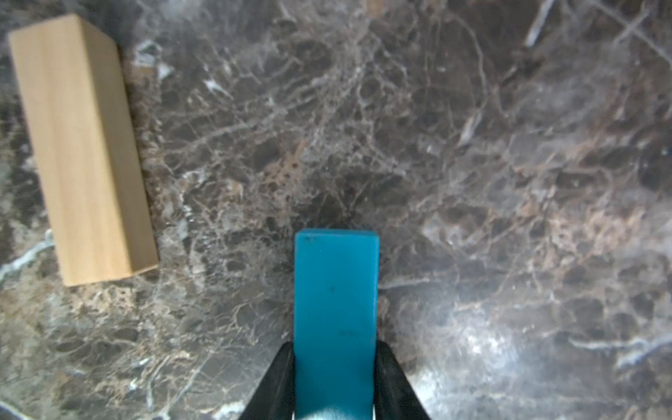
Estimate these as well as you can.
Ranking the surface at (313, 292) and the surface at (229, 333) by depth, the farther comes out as the surface at (229, 333).
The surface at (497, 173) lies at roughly 90 mm from the camera.
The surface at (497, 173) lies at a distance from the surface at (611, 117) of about 43 mm.
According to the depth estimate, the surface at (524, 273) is 91 mm from the camera.
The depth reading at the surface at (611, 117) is 85 mm.
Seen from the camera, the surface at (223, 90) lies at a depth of 96 mm.
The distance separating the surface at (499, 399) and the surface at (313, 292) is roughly 87 mm.
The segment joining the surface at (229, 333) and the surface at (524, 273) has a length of 123 mm.
